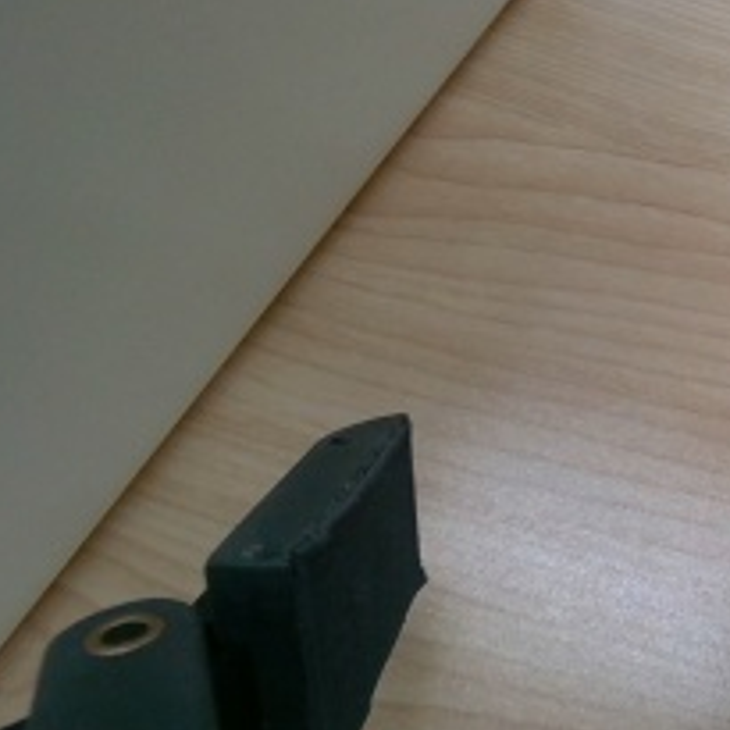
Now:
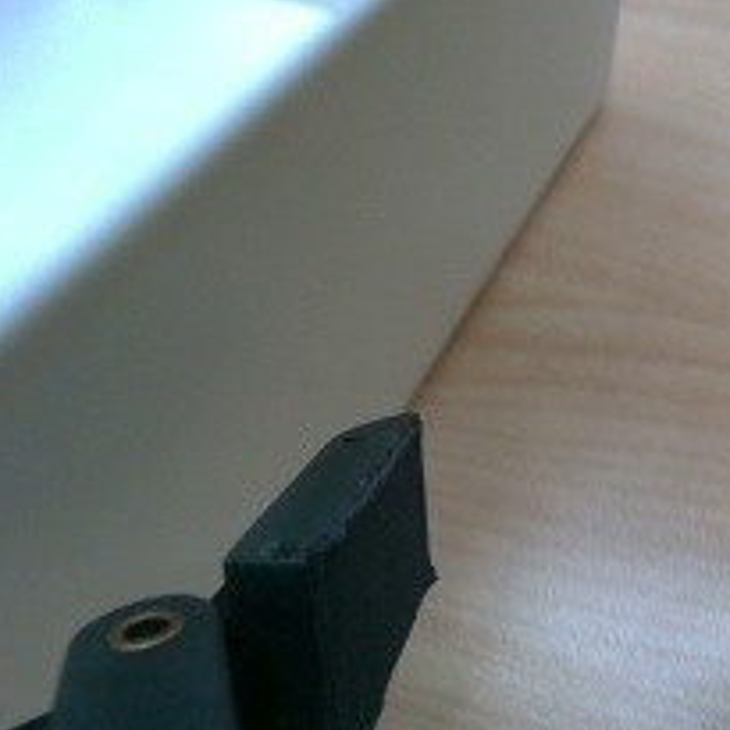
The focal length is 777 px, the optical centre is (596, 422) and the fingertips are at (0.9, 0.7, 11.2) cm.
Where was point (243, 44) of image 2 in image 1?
out of view
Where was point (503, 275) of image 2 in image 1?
[446, 104]
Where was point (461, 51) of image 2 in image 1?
out of view
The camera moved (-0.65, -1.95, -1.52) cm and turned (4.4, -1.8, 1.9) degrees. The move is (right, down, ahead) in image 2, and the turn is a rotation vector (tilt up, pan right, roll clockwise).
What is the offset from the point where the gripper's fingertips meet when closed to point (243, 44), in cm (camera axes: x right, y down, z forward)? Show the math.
Match in image 1: out of view, so can't triangulate
Depth ~ 24.1 cm
Right of the camera ~ -11.1 cm
Down from the camera ~ -11.9 cm
Offset = (right, down, depth) - fingertips = (-11.1, -11.9, 24.1) - (0.9, 0.7, 11.2) = (-12.0, -12.6, 12.9) cm
Would the fingertips close on that exact spot? no
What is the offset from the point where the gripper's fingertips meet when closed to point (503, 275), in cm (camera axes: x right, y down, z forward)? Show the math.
Match in image 1: (446, 104)
Lens distortion: small
Without the rotation = (446, 104) rotated by (-4.4, 1.8, -1.9) degrees = (466, 178)
Shift in y = 178 - 275 = -97 px
Pixels from centre = 178 - 422 = -244 px
Depth = (focal length * move down - pixels from centre * move ahead) / shift = (777 * (-1.95) - (-244) * (-1.52)) / (-97) = (-1515.15 - 370.88) / (-97) = -1886.03 / (-97) = 19.4 cm
Right of the camera = (x - centre x) * depth / focal length = (503 - 596) * 19.4 / 777 = -2.3 cm
Down from the camera = (y - centre y) * depth / focal length = (275 - 422) * 19.4 / 777 = -3.7 cm
Offset = (right, down, depth) - fingertips = (-2.3, -3.7, 19.4) - (0.9, 0.7, 11.2) = (-3.2, -4.4, 8.2) cm
Would the fingertips close on that exact spot? no
